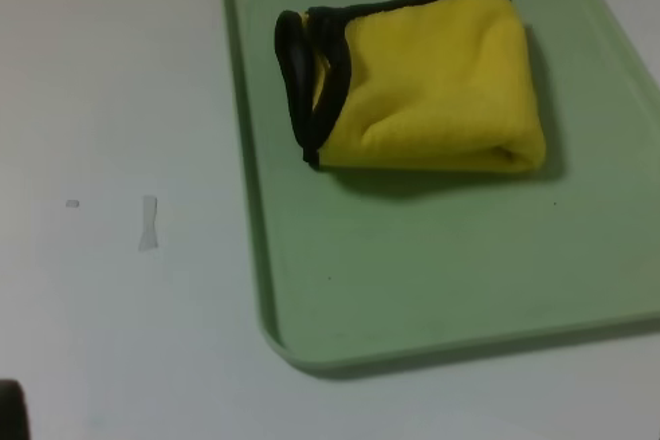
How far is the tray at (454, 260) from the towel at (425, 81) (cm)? Roughly 11.2 cm.
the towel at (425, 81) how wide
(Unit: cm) The towel at (425, 81): about 14.8 cm.
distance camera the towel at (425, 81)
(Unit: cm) 49.2 cm.
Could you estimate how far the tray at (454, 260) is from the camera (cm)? It's 46.0 cm away.
